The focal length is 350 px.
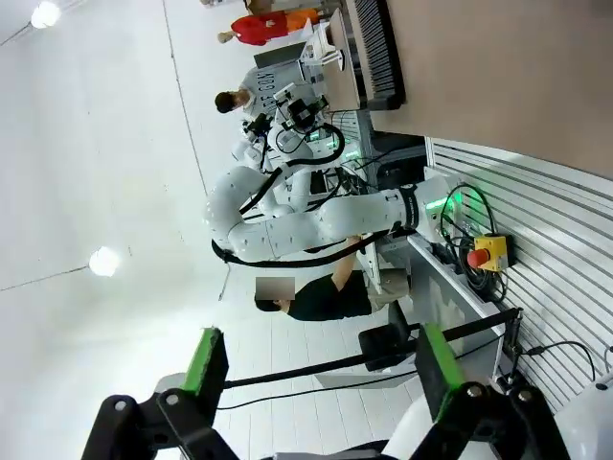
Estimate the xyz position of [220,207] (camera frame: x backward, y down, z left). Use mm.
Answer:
(-999, -88, 256)

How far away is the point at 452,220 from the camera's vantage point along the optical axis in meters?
0.914

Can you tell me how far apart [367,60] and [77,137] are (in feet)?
17.193

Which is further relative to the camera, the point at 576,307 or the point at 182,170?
the point at 182,170

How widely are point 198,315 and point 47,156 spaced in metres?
3.592

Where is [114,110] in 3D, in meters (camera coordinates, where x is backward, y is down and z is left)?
(-4.390, -1.900, 2.897)

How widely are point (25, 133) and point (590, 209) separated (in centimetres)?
643.5

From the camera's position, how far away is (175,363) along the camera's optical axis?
3.600 m

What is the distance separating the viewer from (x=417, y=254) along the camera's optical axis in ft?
3.882

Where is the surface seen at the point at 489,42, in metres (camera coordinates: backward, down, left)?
(-0.374, -0.267, -0.250)

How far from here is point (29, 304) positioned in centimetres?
403.0

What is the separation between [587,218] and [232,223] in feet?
2.866

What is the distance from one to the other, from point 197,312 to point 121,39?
4185 mm

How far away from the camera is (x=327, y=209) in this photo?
0.916 meters

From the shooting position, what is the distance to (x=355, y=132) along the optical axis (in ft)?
6.551

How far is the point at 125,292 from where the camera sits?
550.2cm

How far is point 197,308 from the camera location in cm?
468.8

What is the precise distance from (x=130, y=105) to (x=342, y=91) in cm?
386.0

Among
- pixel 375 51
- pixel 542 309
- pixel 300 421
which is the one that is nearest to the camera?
pixel 542 309

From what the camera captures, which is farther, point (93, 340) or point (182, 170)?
point (182, 170)

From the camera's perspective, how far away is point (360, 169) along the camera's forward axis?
1.988m

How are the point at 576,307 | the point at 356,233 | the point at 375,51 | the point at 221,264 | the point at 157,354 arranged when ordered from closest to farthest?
the point at 576,307, the point at 375,51, the point at 356,233, the point at 157,354, the point at 221,264

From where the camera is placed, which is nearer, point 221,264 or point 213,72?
point 213,72
